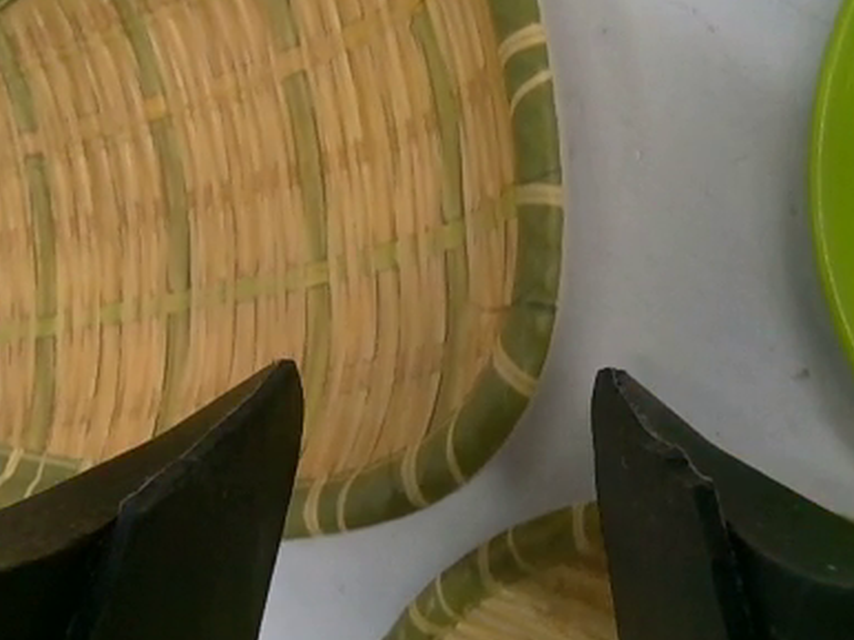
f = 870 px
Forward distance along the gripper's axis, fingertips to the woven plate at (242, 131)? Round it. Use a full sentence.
For the fingertips to be even with the woven plate at (242, 131), the arm must advance 0.09 meters.
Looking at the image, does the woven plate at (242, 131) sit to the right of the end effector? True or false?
False.
